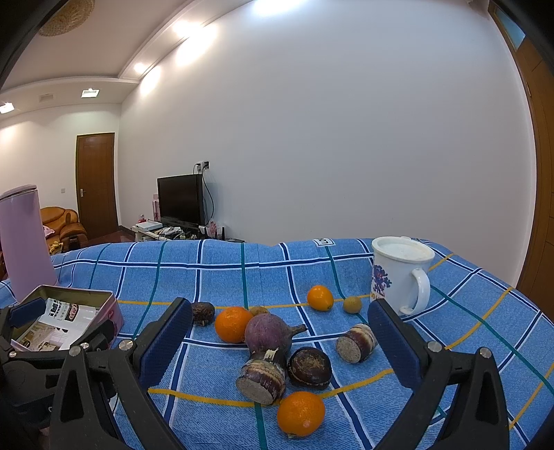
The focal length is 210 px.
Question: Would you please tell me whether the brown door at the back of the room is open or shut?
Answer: It is shut.

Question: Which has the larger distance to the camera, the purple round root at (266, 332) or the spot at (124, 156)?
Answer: The spot at (124, 156)

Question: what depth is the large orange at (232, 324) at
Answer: 218 mm

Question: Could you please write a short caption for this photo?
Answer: A robot gripper reaches over a table where fruit and vegetables are scattered on a striped cloth.

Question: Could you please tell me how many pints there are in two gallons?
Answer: There are 16 pints in two gallons.

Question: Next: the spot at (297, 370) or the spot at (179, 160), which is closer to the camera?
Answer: The spot at (297, 370)

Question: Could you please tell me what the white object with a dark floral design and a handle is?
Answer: It is a mug decorated with a dark floral design.

